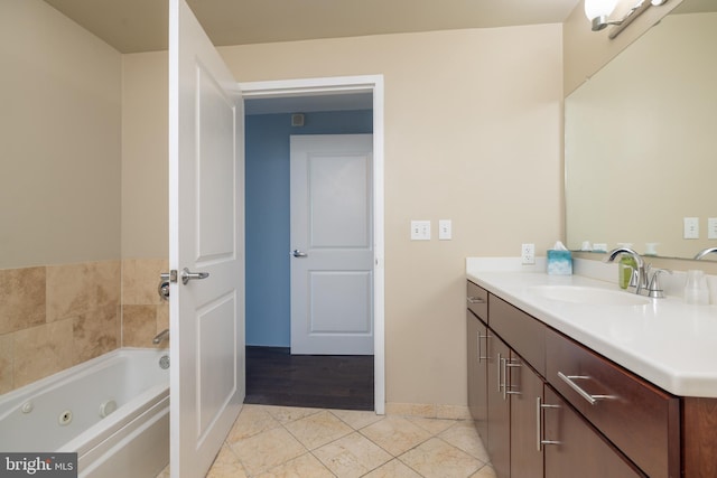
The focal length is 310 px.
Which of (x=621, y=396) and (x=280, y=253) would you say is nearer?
(x=621, y=396)

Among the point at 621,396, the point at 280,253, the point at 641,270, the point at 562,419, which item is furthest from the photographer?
the point at 280,253

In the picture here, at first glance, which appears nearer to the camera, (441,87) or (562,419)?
(562,419)

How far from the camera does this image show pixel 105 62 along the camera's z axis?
1930 millimetres

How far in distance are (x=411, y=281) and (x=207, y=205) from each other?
118 cm

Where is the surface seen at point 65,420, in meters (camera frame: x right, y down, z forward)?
(-1.45, 0.90, 1.52)

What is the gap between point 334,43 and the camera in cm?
190

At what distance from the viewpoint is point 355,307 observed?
2.84 meters

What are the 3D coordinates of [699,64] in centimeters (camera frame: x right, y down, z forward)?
(112, -57, 101)

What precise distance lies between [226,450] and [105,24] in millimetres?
2432

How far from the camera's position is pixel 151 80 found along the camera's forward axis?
203 cm

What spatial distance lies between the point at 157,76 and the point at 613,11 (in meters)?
2.57

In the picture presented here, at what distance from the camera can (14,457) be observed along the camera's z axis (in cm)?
116

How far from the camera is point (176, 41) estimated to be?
1148 mm

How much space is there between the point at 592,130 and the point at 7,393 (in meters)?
3.02

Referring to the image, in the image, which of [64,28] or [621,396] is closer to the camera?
[621,396]

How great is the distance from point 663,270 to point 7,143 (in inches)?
111

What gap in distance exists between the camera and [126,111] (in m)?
2.03

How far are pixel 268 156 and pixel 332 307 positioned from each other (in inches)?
63.5

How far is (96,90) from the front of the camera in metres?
1.86

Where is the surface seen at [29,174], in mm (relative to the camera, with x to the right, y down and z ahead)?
(-1618, -320, 1516)

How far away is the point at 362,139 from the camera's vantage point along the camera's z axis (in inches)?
110

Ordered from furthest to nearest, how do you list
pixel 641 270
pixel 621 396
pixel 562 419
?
pixel 641 270, pixel 562 419, pixel 621 396
